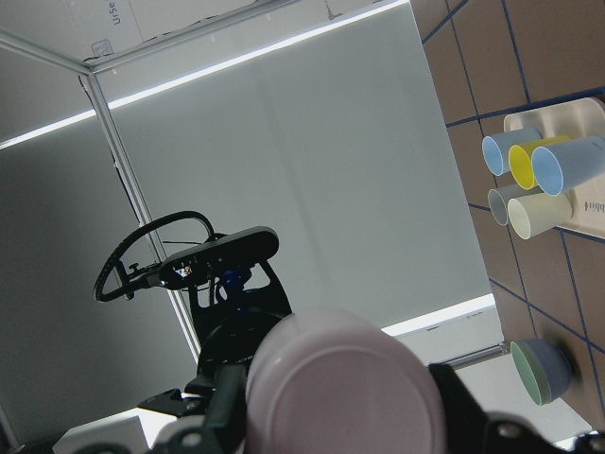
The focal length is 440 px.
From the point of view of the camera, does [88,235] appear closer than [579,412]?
No

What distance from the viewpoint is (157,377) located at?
238.8cm

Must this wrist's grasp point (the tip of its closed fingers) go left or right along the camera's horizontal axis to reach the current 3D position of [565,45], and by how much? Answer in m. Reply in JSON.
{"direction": "right", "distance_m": 0.374}

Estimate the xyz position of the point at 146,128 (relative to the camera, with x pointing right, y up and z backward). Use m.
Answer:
(-0.762, 0.478, -2.127)

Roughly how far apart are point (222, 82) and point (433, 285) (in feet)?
4.693

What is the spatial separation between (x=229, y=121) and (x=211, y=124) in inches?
3.47

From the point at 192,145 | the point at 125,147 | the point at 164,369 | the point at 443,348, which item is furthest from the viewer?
the point at 164,369

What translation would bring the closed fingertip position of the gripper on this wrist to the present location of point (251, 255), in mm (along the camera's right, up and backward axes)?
(-49, 37, -155)

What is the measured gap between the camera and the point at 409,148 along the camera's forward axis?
2099 mm

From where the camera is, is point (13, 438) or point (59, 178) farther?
point (13, 438)

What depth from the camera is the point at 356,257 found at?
221.3 cm

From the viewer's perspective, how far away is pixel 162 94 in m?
2.092

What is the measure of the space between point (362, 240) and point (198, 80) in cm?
109.9

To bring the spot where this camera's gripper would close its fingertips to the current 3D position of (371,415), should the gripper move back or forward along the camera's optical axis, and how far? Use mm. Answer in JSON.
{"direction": "back", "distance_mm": 33}

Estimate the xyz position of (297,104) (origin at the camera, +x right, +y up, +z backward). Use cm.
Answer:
(-3.4, 58.0, -208.1)

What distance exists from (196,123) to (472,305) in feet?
5.397

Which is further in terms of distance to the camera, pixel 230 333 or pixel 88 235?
pixel 88 235

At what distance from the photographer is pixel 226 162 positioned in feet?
7.036

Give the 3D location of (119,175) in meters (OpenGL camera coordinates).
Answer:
(-0.533, 0.149, -1.268)

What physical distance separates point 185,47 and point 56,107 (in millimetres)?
1173

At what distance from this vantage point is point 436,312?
7.370 feet

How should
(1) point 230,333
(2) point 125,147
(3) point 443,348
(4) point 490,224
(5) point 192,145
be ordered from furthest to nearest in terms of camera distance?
1. (5) point 192,145
2. (3) point 443,348
3. (2) point 125,147
4. (4) point 490,224
5. (1) point 230,333

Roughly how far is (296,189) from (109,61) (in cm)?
107.6

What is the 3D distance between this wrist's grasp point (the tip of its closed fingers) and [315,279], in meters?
2.095

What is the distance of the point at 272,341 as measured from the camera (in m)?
0.152

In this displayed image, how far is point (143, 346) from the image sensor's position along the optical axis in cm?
235.4

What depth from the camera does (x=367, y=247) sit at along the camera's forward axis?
2200 millimetres
